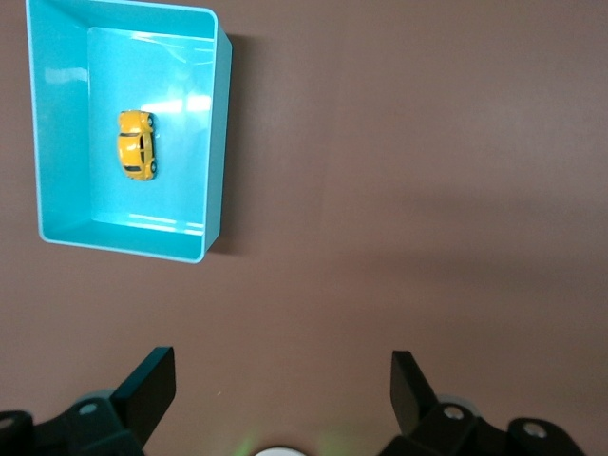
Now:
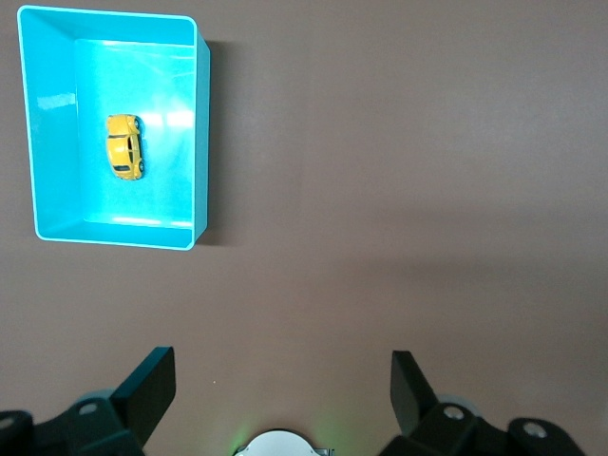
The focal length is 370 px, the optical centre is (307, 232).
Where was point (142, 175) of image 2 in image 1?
[153, 176]
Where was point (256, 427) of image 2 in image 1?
[259, 443]
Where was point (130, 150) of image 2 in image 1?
[142, 149]
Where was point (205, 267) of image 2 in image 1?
[215, 276]
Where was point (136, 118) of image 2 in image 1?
[150, 115]
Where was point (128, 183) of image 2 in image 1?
[139, 184]
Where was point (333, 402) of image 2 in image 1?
[342, 424]
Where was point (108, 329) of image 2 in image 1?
[112, 333]
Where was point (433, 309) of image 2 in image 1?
[456, 336]
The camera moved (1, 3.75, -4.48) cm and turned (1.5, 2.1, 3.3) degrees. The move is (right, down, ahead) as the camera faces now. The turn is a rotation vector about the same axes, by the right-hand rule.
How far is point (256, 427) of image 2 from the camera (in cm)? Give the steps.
Match in image 1: (259, 443)
Lens distortion: small
Corrected for the turn = (259, 443) rotated by (-1.5, -2.1, -3.3) degrees = (257, 460)
Shift in y = 460 - 427 = 33 px
Pixels from centre = 460 - 232 = 228 px
Depth = (focal length * move down - pixels from centre * move ahead) / shift = (370 * 3.75 - 228 * (-4.48)) / 33 = (1387.5 - (-1021.44)) / 33 = 2408.94 / 33 = 73.0 cm
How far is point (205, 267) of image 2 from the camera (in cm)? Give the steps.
Match in image 1: (215, 276)
Lens distortion: small
Corrected for the turn = (215, 276) rotated by (-1.5, -2.1, -3.3) degrees = (203, 292)
Shift in y = 292 - 267 = 25 px
Pixels from centre = 292 - 232 = 60 px
Depth = (focal length * move down - pixels from centre * move ahead) / shift = (370 * 3.75 - 60 * (-4.48)) / 25 = (1387.5 - (-268.8)) / 25 = 1656.3 / 25 = 66.3 cm
